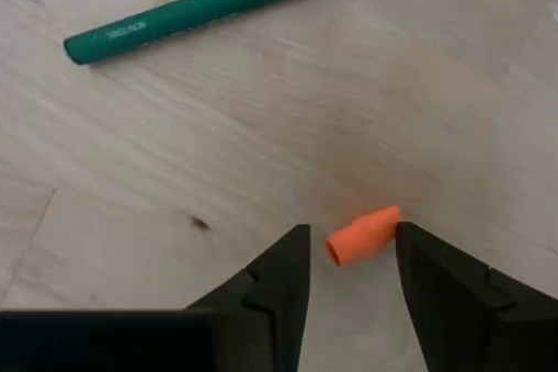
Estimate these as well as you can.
(1) Which is closest to the pincers, the green pencil or the eraser?
Solution: eraser
